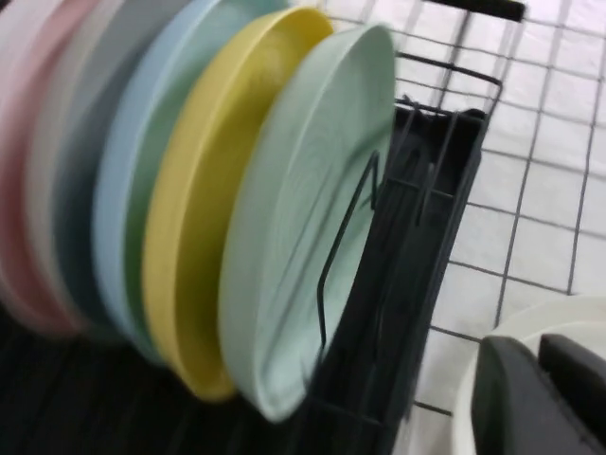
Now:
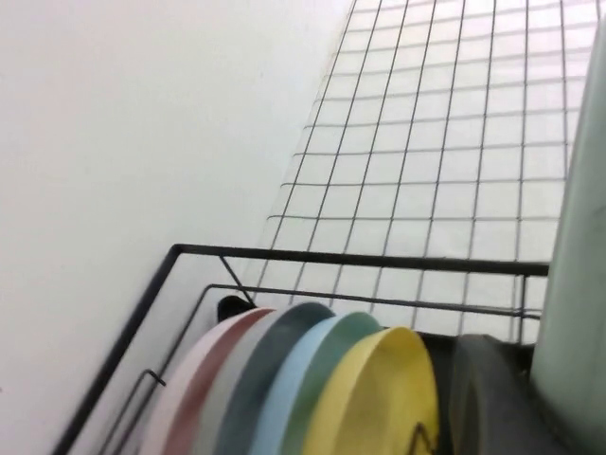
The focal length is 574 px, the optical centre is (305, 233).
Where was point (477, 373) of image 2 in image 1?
on the gripper
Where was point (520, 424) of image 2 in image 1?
on the gripper
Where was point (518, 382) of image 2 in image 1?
on the gripper
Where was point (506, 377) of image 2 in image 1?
on the gripper
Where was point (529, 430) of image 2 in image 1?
on the gripper
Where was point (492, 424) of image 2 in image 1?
on the gripper
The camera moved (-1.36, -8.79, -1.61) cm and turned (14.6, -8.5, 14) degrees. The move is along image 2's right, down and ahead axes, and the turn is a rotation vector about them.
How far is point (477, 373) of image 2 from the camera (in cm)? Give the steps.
Match in image 1: it moves with the camera, so can't triangulate
Estimated depth: about 9.6 cm
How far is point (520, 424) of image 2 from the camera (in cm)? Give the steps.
Match in image 1: it moves with the camera, so can't triangulate
Estimated depth: about 8.1 cm
